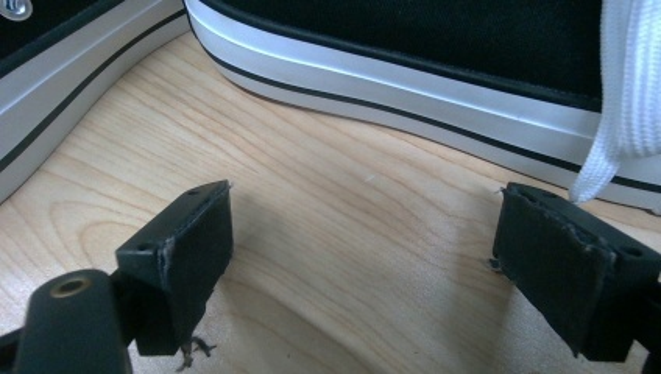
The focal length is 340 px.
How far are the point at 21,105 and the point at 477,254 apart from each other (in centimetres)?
14.7

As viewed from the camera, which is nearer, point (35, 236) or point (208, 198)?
point (208, 198)

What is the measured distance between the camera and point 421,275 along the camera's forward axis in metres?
0.100

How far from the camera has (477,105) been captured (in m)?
0.097

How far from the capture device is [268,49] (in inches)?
4.09

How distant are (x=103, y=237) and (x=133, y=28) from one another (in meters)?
0.077

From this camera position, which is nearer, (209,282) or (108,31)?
(209,282)

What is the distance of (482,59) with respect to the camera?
0.089 m

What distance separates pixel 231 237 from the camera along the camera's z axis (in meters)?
0.099

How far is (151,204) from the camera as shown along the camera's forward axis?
11.0cm

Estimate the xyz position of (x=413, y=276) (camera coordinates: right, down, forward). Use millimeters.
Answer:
(25, 27, 100)

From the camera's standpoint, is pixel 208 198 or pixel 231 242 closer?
pixel 208 198

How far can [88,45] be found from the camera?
11.3 centimetres

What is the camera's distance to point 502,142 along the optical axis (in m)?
0.105

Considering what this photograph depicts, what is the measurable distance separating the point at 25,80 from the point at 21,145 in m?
0.021

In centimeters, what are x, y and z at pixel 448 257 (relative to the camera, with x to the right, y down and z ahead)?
(3.6, 2.2, 10.3)

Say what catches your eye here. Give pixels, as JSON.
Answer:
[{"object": "white lace", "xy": [622, 100]}]
